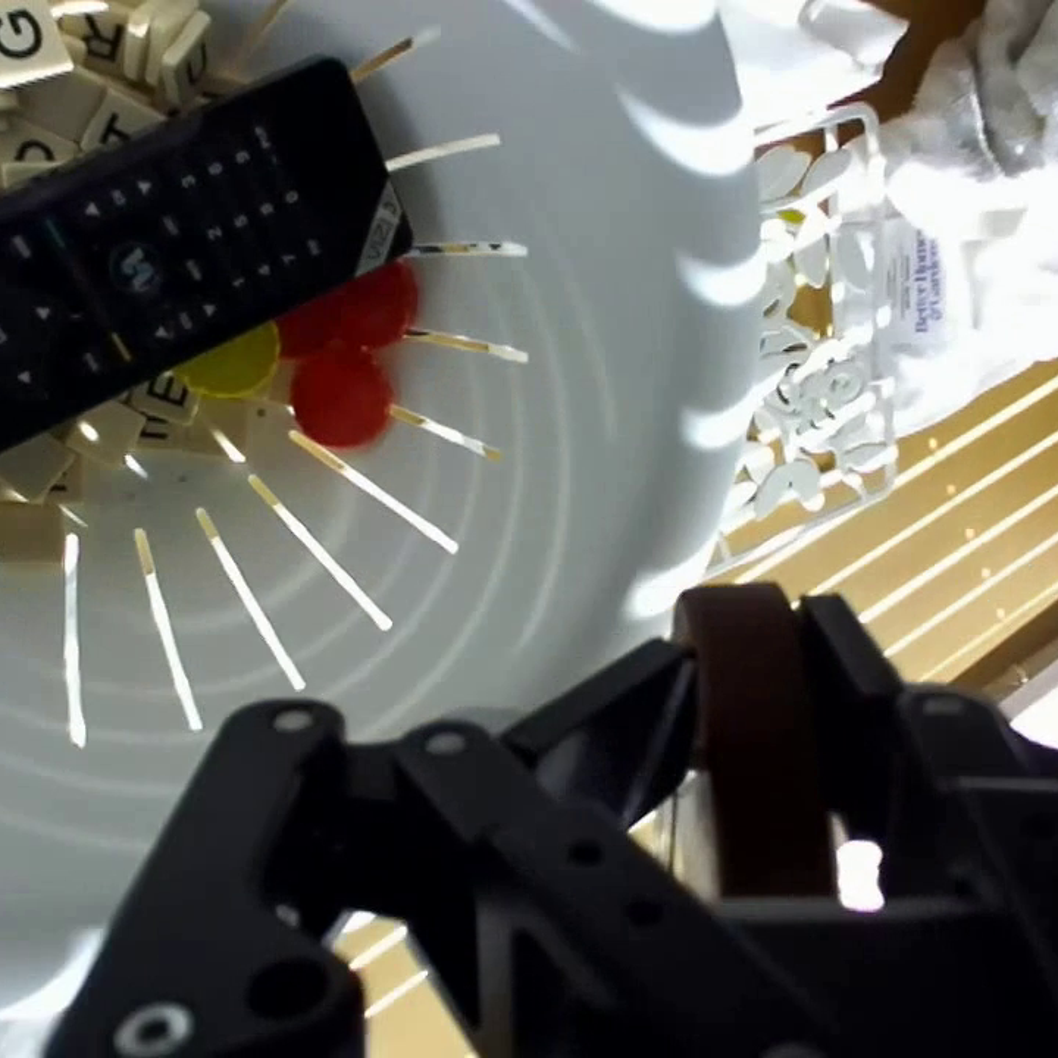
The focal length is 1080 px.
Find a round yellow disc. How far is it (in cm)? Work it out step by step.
Position in the image: (235, 365)
Edge pixels: (195, 392), (278, 351)
Span in the image = √((278 - 195)² + (392 - 351)²) = 93 px
True span ≈ 2.5 cm
Distance = focal length · true span / span in the image = 1080 · 2.5 / 93 = 29.0 cm
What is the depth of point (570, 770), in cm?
12.5
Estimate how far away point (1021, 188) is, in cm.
40.8
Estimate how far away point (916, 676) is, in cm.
52.4
